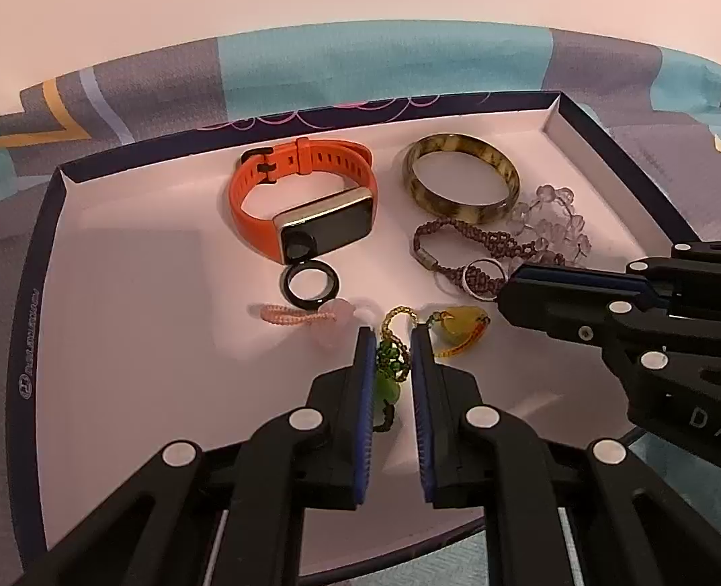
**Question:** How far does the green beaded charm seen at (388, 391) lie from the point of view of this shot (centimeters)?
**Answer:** around 13.6 centimeters

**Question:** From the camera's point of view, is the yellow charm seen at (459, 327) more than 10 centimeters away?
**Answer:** yes

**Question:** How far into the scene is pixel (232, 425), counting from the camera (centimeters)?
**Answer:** around 13.5 centimeters

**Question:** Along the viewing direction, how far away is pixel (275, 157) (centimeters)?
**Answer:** around 18.8 centimeters

